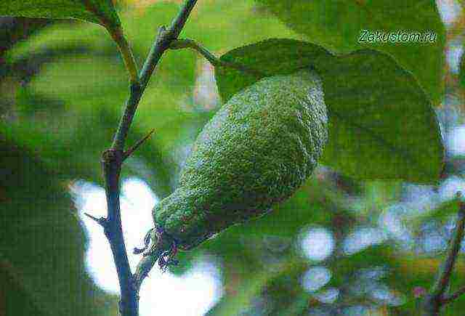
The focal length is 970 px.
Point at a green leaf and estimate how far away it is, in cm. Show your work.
Position in the image: (354, 107)
Endpoints: (239, 48), (442, 157)
Size in the image = √((442 − 239)² + (157 − 48)²) = 230 px
Real size ≈ 8.5 cm
Distance = focal length × real size ÷ size in the image = 970 × 8.5 ÷ 230 = 35.8 cm
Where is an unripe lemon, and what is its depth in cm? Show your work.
Position in the image: (248, 157)
Endpoints: (170, 235), (320, 80)
Size in the image = √((320 − 170)² + (235 − 80)²) = 216 px
Real size ≈ 6.9 cm
Distance = focal length × real size ÷ size in the image = 970 × 6.9 ÷ 216 = 31.0 cm
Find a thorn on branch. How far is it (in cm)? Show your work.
Position in the image: (136, 146)
Endpoints: (122, 159), (154, 129)
Size in the image = √((154 − 122)² + (159 − 129)²) = 44 px
Real size ≈ 1.3 cm
Distance = focal length × real size ÷ size in the image = 970 × 1.3 ÷ 44 = 28.7 cm
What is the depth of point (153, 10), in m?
0.51
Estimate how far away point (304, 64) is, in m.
0.34
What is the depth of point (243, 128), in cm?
31.1
